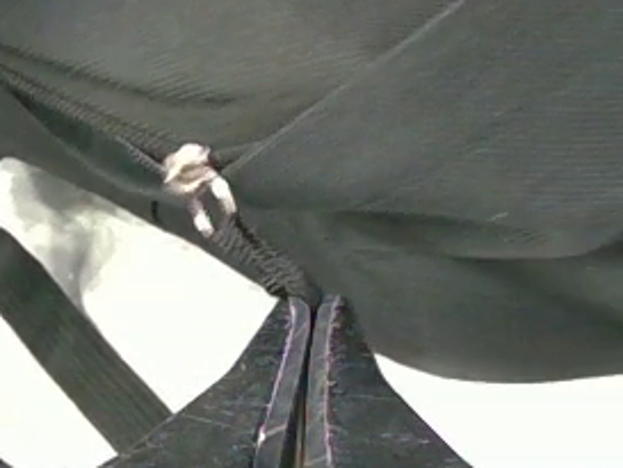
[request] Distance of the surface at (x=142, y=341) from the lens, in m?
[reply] 0.363
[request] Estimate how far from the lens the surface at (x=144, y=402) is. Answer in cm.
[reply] 35.5
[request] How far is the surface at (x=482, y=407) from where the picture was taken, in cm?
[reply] 29.7
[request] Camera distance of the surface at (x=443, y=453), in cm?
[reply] 8.4
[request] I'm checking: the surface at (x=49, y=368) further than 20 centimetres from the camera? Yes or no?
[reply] Yes
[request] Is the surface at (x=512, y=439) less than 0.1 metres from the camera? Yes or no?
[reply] No
